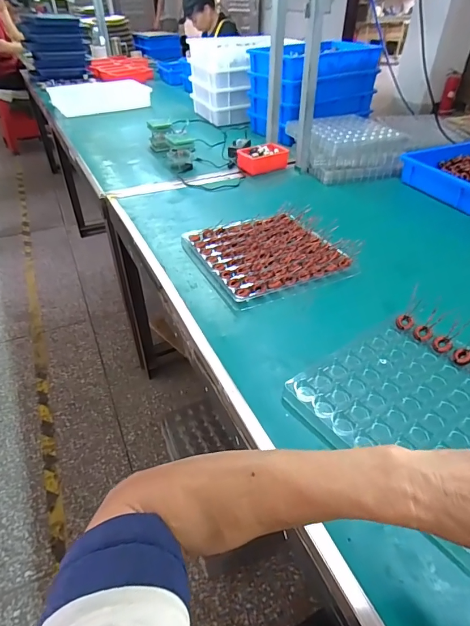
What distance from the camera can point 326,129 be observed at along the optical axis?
1220mm

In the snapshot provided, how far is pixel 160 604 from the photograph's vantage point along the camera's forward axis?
20.7 centimetres

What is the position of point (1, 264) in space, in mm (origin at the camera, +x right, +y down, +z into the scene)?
(-1274, -267, 2103)

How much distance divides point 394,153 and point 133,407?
3.960ft

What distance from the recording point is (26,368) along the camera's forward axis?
5.010 feet

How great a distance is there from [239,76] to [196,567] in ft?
5.466

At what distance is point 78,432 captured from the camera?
1.321 metres

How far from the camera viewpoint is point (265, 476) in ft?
0.932

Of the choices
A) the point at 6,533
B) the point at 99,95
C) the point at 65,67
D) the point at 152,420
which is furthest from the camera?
the point at 65,67

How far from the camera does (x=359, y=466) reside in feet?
0.912

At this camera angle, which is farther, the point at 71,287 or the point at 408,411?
the point at 71,287

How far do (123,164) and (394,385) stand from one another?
1159 millimetres

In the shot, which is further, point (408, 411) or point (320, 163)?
point (320, 163)

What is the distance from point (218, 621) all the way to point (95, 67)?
9.106ft

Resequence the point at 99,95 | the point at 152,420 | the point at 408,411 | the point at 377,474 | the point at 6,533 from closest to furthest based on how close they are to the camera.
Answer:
the point at 377,474
the point at 408,411
the point at 6,533
the point at 152,420
the point at 99,95

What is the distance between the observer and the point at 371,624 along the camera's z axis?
13.87 inches

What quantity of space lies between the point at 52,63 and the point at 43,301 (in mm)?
1498

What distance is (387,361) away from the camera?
592 millimetres

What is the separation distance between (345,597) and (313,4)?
1.176 meters

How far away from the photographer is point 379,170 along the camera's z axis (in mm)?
1177

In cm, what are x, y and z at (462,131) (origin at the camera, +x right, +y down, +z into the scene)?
(83.2, -66.4, 141.2)

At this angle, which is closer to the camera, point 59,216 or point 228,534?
point 228,534

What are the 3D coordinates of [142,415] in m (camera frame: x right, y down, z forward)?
(-0.328, 0.364, 1.373)
